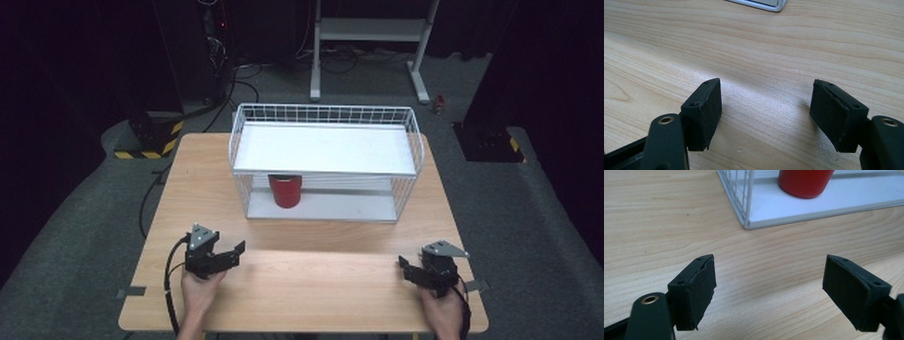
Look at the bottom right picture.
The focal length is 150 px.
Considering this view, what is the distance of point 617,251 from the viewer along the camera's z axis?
150 mm

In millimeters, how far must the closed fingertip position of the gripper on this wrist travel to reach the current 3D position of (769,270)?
48

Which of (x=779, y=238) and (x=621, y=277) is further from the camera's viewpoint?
(x=779, y=238)

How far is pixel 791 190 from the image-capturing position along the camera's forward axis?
216mm

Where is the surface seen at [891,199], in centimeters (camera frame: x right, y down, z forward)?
(23.3, -9.4, 25.8)

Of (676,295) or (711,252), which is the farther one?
(711,252)

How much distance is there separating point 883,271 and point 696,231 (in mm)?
223

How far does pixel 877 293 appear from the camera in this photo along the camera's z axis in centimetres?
6.2

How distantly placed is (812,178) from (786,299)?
0.156 metres

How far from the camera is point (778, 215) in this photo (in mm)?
193

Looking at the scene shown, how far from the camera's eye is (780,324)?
0.129m

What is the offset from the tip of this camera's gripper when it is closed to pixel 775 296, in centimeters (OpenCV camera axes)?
(1.0, 3.1, 3.0)

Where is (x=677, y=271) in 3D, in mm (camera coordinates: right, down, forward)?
(-73, 15, 146)

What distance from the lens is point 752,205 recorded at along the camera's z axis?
7.86 inches

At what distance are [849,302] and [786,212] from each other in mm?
147

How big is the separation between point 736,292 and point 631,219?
153 millimetres

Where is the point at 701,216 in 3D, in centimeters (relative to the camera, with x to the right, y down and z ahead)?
(-6.7, -4.8, 19.5)

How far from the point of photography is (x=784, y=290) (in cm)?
14.8

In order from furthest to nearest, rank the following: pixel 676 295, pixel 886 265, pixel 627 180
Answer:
pixel 627 180, pixel 886 265, pixel 676 295

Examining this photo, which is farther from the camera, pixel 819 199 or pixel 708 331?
pixel 819 199

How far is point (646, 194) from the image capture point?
0.685 ft

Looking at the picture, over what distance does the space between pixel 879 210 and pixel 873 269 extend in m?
0.145

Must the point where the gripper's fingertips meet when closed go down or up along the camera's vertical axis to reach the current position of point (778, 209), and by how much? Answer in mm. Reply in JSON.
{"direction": "up", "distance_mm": 67}

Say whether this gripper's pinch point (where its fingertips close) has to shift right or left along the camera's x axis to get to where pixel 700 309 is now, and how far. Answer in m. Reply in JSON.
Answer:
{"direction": "left", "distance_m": 0.036}

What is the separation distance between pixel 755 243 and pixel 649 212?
0.138 meters

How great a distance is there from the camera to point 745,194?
0.209 m

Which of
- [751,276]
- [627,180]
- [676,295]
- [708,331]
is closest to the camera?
[676,295]
